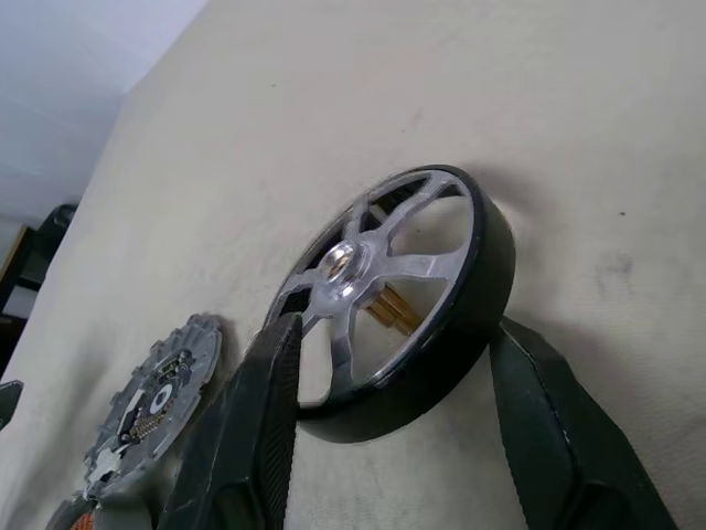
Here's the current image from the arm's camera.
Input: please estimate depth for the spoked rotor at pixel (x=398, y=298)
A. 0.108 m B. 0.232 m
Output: A
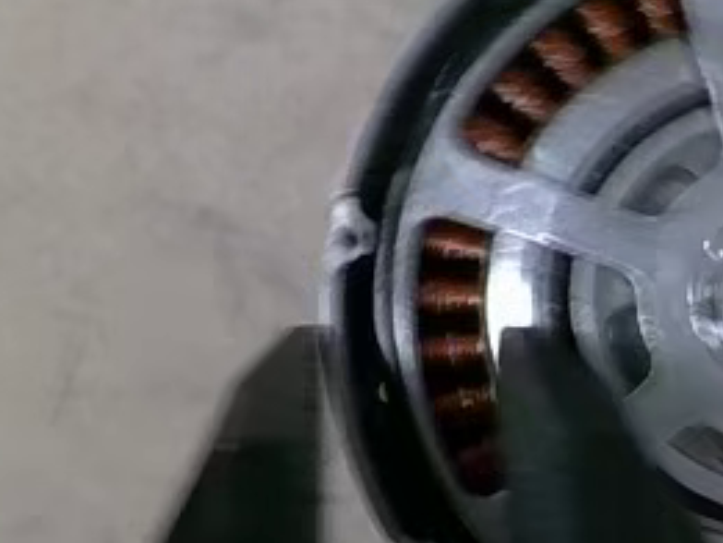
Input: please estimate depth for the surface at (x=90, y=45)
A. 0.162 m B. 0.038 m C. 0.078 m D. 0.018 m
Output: A
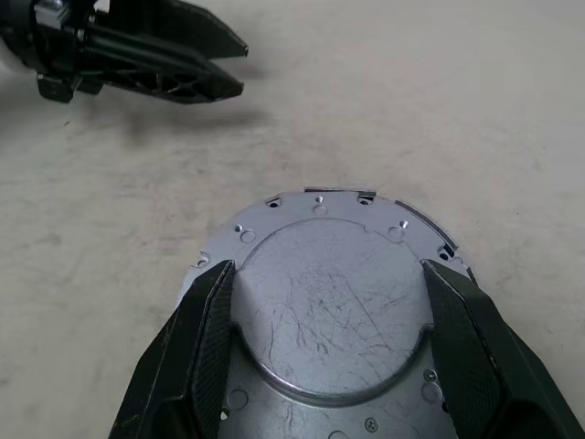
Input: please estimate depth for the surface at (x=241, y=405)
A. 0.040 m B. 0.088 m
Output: B
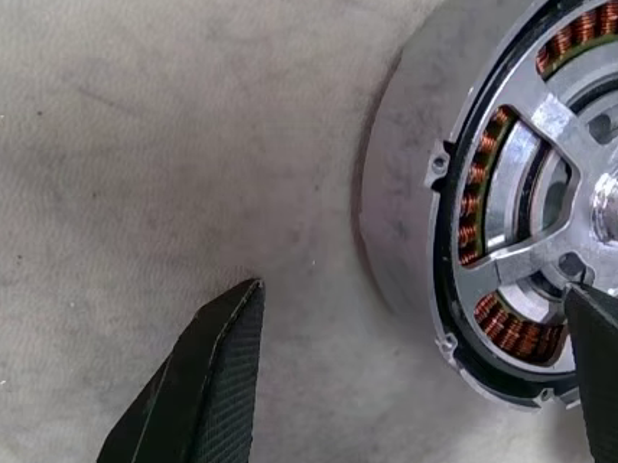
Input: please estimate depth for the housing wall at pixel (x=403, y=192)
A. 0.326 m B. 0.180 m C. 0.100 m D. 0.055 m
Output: C
